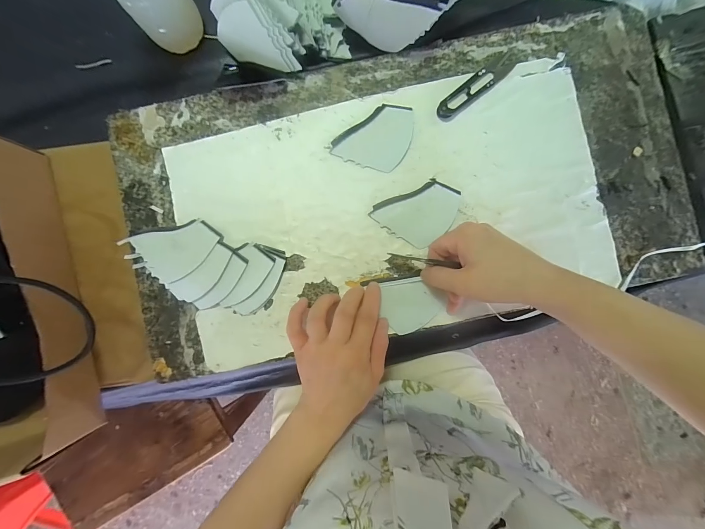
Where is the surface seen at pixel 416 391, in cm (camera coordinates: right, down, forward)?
(8.8, 17.4, 41.4)

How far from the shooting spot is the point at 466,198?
325mm

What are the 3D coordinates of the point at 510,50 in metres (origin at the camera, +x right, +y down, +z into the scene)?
(0.173, -0.234, 0.330)

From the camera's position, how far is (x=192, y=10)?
13.35 inches

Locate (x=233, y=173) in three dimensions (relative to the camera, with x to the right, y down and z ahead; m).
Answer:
(-0.130, -0.099, 0.328)

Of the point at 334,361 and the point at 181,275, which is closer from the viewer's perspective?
the point at 334,361

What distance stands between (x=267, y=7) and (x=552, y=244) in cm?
37.8

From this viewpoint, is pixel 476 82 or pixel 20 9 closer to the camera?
pixel 476 82

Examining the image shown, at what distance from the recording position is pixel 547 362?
3.469 feet

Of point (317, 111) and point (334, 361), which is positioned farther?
point (317, 111)

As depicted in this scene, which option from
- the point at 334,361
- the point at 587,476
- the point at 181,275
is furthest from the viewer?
the point at 587,476

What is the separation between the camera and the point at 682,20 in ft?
1.099

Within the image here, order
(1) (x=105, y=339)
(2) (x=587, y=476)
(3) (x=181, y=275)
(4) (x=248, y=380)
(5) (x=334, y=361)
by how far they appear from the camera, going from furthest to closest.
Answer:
1. (2) (x=587, y=476)
2. (4) (x=248, y=380)
3. (1) (x=105, y=339)
4. (3) (x=181, y=275)
5. (5) (x=334, y=361)

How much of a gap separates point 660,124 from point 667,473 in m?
1.451

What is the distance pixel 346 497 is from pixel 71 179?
468 mm

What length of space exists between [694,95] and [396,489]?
0.501 meters

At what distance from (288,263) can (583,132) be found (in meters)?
0.349

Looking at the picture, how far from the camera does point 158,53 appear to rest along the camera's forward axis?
36.6cm

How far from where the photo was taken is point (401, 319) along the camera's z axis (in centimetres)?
32.2

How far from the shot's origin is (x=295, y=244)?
32.7 centimetres

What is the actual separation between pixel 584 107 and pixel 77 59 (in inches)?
23.48

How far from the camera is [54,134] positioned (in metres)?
0.368

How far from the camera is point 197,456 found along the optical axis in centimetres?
57.2
